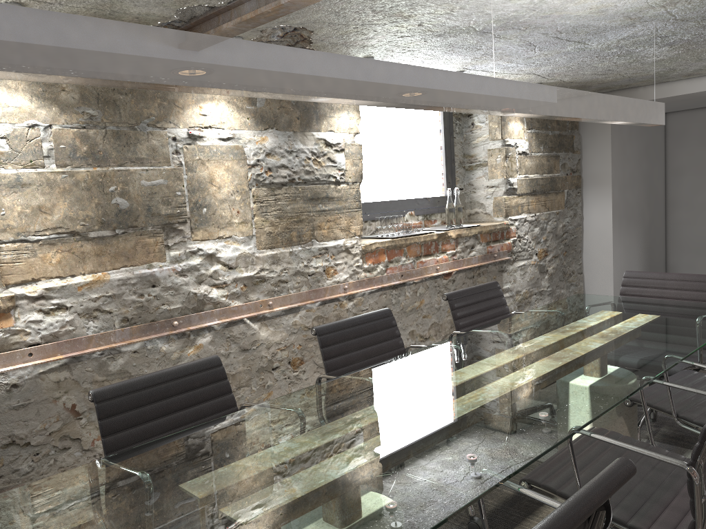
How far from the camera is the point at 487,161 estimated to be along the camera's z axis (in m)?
5.02

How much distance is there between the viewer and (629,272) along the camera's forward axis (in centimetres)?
351

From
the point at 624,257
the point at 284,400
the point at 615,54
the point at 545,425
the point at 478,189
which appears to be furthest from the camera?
the point at 624,257

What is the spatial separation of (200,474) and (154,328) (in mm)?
1430

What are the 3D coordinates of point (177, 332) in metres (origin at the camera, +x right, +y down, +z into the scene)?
(-0.83, 0.32, 2.88)

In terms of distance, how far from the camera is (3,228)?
7.91 feet

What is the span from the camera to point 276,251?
3.35m

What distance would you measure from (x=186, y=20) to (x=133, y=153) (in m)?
0.63

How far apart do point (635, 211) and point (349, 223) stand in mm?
3668

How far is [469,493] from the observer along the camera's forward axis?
53.1 inches

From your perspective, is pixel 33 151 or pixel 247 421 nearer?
pixel 247 421

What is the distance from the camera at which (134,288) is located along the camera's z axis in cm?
278

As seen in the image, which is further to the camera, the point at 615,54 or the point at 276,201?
the point at 615,54

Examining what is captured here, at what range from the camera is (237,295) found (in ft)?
10.5

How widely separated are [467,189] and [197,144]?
2767mm

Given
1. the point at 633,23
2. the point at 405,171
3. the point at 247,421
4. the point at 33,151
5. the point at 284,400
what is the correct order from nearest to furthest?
1. the point at 247,421
2. the point at 284,400
3. the point at 33,151
4. the point at 633,23
5. the point at 405,171

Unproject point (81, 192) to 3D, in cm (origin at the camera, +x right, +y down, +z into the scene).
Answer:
(-116, -31, 261)

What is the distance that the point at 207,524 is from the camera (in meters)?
1.29

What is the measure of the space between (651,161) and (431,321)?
354 centimetres

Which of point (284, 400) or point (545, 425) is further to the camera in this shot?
point (284, 400)

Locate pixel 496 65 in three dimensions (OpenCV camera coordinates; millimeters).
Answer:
(937, -1301, 3986)

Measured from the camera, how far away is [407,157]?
4.66 meters

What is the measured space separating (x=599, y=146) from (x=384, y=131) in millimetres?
2394
